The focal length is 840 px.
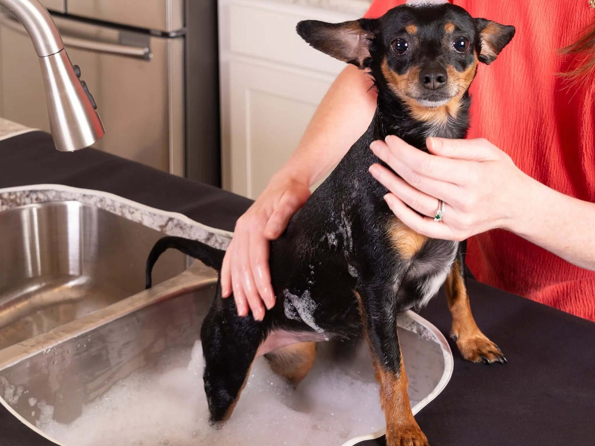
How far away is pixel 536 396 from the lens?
0.97 m

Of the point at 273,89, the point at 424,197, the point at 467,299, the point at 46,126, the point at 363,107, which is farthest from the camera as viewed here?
the point at 46,126

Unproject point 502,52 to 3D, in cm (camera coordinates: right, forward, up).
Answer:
(30, 125, 25)

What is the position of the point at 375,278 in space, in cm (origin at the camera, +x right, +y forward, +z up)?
(8, 93, -6)

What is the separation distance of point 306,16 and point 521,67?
148 cm

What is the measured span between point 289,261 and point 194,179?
2.07 m

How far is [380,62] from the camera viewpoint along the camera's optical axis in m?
0.89

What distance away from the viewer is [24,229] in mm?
1455

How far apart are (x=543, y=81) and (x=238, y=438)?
2.17ft

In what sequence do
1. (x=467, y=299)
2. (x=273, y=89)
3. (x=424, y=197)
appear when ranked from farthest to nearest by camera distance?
(x=273, y=89) → (x=467, y=299) → (x=424, y=197)

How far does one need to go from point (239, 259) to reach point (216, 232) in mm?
243

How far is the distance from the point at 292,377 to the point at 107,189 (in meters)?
0.48

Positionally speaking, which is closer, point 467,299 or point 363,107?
point 467,299

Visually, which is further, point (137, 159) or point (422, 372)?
point (137, 159)

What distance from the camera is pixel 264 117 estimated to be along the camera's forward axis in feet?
9.36

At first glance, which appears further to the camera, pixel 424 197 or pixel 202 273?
pixel 202 273

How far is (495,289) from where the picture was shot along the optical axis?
1192mm

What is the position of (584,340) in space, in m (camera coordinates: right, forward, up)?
(0.36, 1.08, -0.15)

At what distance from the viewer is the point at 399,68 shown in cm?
86

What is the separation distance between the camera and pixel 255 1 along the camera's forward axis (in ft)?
8.91

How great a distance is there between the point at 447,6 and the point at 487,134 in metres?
0.48

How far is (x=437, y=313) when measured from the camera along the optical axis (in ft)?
3.76

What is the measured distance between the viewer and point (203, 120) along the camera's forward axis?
118 inches
